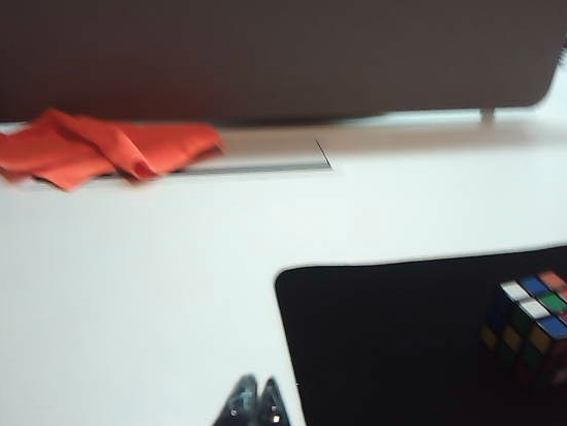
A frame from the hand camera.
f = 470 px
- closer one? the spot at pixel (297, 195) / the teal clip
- I can't answer that: there isn't a teal clip in the photo.
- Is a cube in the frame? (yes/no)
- Yes.
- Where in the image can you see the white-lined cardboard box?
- I'd need a view that shows the white-lined cardboard box, and this one doesn't.
